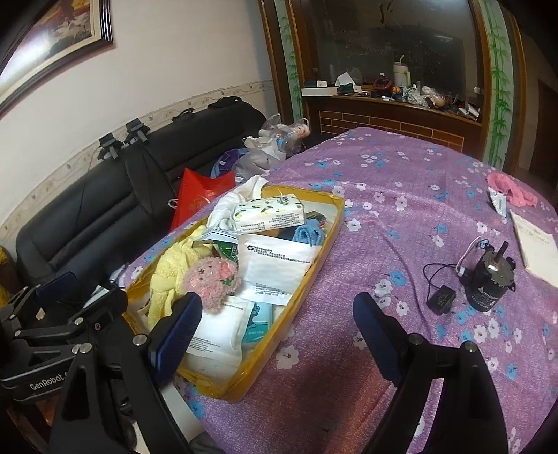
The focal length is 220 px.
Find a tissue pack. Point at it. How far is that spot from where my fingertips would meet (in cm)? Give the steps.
Where the fingertips would meet: at (279, 294), depth ≈ 12.9 cm
Tissue pack: at (281, 212), depth ≈ 22.2 cm
Forward = object depth - fingertip depth = 22.2 - 12.9 = 9.3 cm
Right of the fingertips ≈ 0.3 cm
Down from the fingertips ≈ -6.0 cm
Total distance = √(forward² + right² + down²) = √(9.3² + 0.3² + (-6.0)²) = 11.1 cm
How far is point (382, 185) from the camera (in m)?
0.40
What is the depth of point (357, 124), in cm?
117.3
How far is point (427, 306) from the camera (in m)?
0.20
